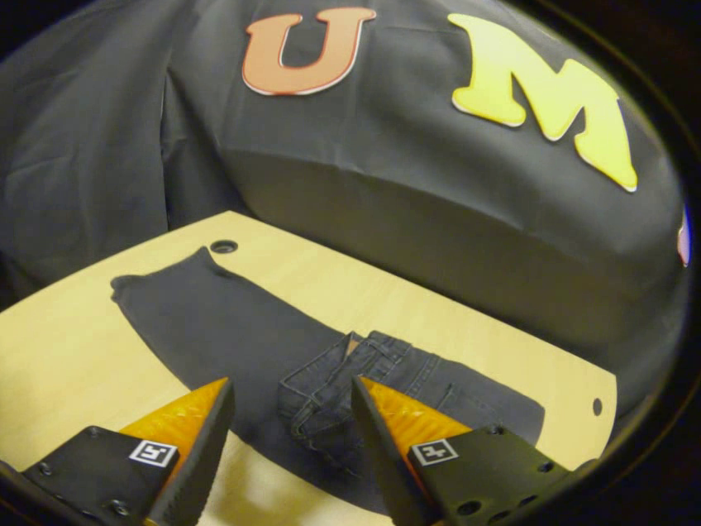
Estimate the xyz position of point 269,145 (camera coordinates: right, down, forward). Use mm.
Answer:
(-151, -272, 469)

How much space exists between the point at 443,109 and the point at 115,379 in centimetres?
59.9

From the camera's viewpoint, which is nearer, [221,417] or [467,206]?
[221,417]

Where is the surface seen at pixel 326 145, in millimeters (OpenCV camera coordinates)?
(-32, -239, 434)

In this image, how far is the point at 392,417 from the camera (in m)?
0.099

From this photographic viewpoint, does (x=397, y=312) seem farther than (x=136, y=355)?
Yes

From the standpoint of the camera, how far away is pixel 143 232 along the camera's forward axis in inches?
23.34

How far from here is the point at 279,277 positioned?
42.3 cm

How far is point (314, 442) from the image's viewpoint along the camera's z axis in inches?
6.54

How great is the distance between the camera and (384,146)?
1.311ft

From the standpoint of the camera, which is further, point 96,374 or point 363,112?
point 363,112

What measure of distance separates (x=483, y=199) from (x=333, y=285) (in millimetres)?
295

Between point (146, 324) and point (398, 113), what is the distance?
0.508 meters

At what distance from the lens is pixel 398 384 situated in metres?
0.236

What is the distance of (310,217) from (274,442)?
1.507ft

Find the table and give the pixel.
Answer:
[35,344]

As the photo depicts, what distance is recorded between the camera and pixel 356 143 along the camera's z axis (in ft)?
1.359

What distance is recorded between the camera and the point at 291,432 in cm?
17.7

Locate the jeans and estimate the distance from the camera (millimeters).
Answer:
(468,394), 247 millimeters
